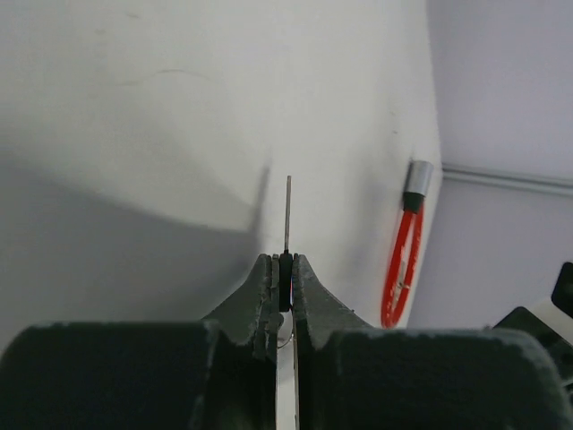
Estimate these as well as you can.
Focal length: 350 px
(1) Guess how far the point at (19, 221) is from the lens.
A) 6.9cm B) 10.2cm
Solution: A
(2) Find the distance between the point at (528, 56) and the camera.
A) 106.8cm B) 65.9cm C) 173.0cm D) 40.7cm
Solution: D
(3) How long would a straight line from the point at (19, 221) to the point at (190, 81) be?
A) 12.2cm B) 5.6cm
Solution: B
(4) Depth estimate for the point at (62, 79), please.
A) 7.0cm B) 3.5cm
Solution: A
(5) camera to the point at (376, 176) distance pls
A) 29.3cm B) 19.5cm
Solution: A
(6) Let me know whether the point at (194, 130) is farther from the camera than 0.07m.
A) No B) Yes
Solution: B
